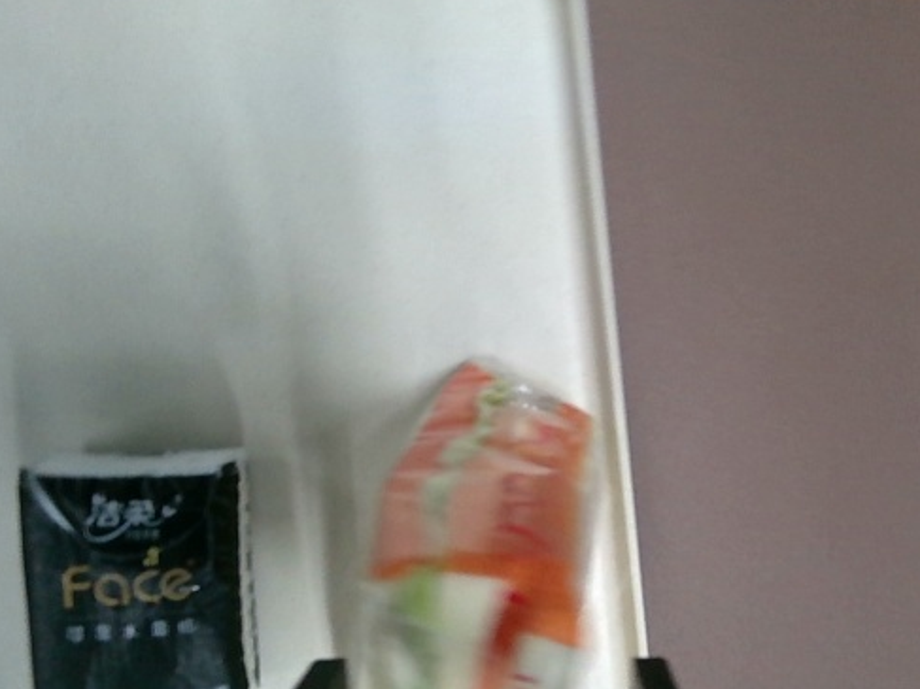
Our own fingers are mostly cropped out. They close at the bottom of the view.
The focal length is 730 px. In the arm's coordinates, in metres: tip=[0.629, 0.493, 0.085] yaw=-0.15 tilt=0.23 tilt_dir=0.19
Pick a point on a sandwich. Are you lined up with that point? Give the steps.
Sandwich: pixel (477, 612)
Spot straight below the gripper: (495, 683)
Error right in the picture ≈ -0.004 m
Error up in the picture ≈ 0.018 m
Picture right, in the arm's axes = (cos(yaw), sin(yaw)) = (cos(-0.15), sin(-0.15)) = (0.989, -0.149)
Picture up, in the arm's axes = (-sin(yaw), cos(yaw)) = (0.149, 0.989)
Move = error right × picture right + error up × picture up = -0.004 × (0.989, -0.149) + 0.018 × (0.149, 0.989) = (-0.001, 0.018) m
New position = tip + move = (0.629, 0.493) + (-0.001, 0.018) = (0.628, 0.511) m
Distance to move = √((-0.001)² + 0.018²) = 0.018 m
Lined up (within 0.02 m)? 0.018 < 0.02, so yes
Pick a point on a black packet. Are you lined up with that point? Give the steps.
Black packet: pixel (136, 595)
Spot straight below the gripper: (495, 683)
Error right in the picture ≈ -0.087 m
Error up in the picture ≈ 0.009 m
Picture right, in the arm's axes = (cos(yaw), sin(yaw)) = (cos(-0.15), sin(-0.15)) = (0.989, -0.149)
Picture up, in the arm's axes = (-sin(yaw), cos(yaw)) = (0.149, 0.989)
Move = error right × picture right + error up × picture up = -0.087 × (0.989, -0.149) + 0.009 × (0.149, 0.989) = (-0.085, 0.022) m
New position = tip + move = (0.629, 0.493) + (-0.085, 0.022) = (0.544, 0.515) m
Distance to move = √((-0.085)² + 0.022²) = 0.088 m
Lined up (within 0.02 m)? 0.088 ≥ 0.02, so no
